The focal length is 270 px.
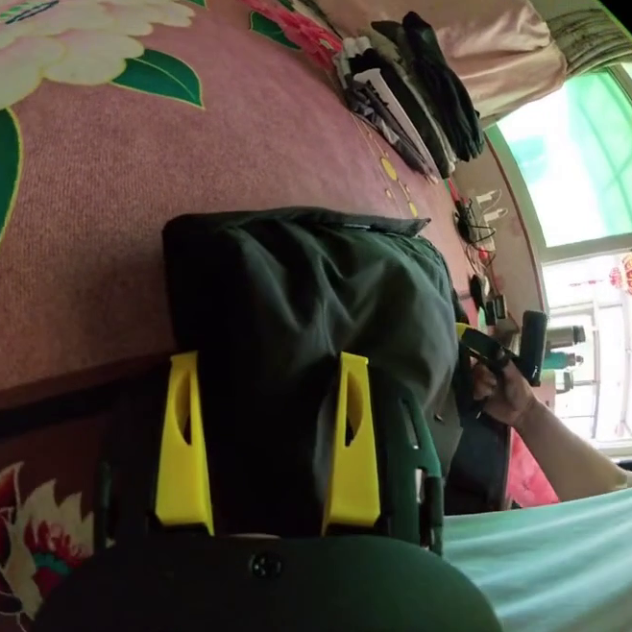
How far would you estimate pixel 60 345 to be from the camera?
0.360 ft

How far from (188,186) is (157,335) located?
127 mm

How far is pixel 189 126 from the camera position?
211 mm

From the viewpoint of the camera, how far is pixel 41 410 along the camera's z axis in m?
0.093

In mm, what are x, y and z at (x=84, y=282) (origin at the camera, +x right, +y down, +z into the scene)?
(-141, -26, 128)

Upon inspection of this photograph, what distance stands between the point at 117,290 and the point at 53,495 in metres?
0.137

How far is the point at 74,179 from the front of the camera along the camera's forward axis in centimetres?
12.8

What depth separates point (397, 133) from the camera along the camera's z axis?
0.603 metres

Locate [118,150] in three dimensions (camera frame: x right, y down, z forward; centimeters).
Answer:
(-14.4, -13.8, 15.5)

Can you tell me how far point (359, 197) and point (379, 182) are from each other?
0.400ft

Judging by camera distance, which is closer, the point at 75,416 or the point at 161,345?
the point at 75,416

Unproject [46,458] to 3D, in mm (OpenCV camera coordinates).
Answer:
(-150, 76, 87)

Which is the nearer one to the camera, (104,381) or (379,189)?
(104,381)

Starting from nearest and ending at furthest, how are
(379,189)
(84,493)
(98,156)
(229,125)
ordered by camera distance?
1. (84,493)
2. (98,156)
3. (229,125)
4. (379,189)

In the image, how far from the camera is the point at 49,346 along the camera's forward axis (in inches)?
4.11

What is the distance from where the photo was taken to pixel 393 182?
548mm

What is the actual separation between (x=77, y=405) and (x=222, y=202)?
194mm

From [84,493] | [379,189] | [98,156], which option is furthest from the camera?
[379,189]

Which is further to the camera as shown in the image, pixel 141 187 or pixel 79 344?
pixel 141 187

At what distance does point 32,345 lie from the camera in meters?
0.096

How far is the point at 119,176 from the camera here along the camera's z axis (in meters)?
0.154

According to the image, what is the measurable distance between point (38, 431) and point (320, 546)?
0.532 ft
